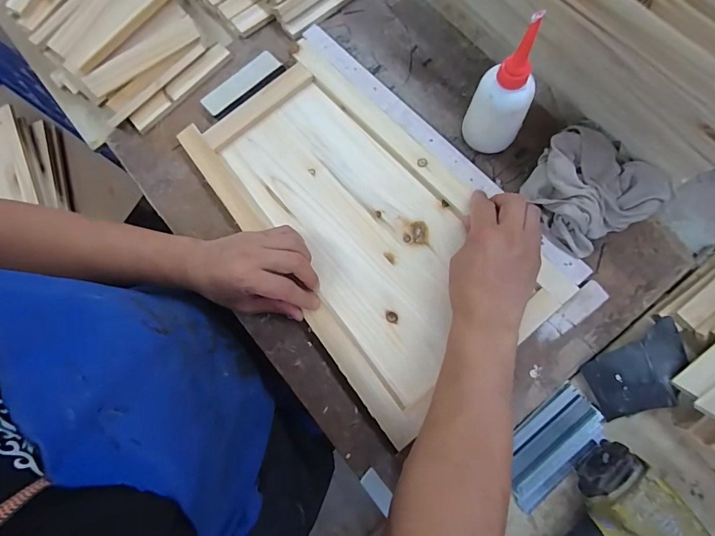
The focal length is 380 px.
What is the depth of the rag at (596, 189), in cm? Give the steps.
Endpoints: (553, 136), (649, 217)
True size: about 14.0 cm
Apparent size = sqrt((649 - 553)^2 + (217 - 136)^2) = 126 px
Depth = focal length * true size / apparent size = 380 * 14.0 / 126 = 42.2 cm
